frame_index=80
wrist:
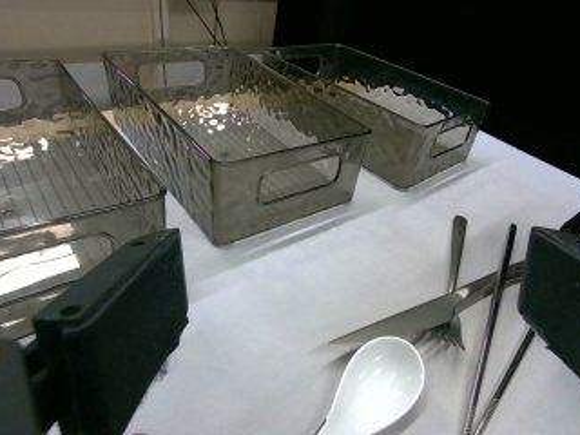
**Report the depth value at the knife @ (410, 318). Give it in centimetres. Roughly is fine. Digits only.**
28

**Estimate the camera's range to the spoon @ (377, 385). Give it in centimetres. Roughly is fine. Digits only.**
23

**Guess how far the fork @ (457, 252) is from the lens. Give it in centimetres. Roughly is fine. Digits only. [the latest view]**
34

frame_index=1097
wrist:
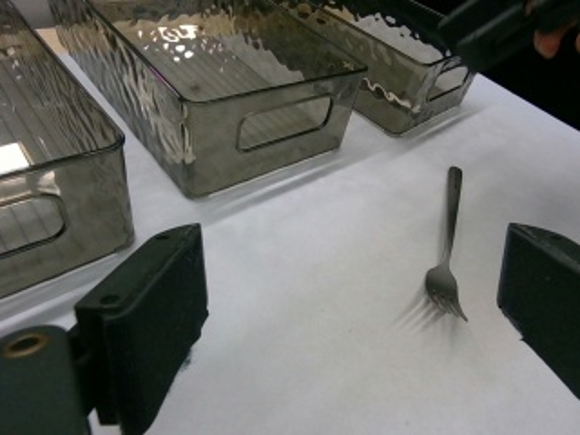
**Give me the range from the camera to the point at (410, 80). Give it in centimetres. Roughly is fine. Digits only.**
34

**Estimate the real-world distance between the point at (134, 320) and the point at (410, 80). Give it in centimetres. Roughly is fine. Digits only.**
34

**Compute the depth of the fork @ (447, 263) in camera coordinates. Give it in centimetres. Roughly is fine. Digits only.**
27

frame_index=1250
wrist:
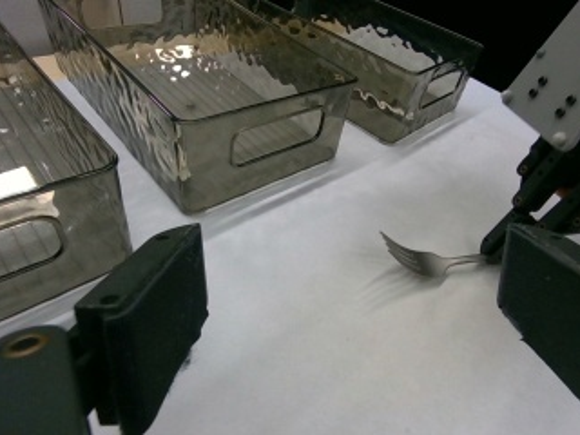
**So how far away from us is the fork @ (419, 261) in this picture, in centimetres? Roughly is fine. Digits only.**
27

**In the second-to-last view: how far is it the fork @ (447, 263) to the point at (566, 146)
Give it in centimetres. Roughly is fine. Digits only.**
30

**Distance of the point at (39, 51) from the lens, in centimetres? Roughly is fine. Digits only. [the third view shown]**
44

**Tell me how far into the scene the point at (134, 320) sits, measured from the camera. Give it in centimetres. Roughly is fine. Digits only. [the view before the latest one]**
7

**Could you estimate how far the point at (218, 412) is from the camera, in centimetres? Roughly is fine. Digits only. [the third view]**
19

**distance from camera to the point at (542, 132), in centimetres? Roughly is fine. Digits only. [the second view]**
45

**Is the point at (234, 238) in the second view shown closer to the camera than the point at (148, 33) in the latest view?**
yes

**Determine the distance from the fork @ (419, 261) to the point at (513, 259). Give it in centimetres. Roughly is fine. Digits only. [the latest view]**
19

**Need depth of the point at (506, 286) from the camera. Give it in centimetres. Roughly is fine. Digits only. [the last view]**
9

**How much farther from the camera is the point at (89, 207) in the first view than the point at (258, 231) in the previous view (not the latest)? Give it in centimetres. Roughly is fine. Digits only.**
7

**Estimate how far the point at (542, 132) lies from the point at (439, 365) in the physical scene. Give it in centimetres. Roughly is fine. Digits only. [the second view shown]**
37

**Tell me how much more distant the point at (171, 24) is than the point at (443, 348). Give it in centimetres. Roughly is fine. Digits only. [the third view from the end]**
77

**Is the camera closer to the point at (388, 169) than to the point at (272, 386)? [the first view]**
no

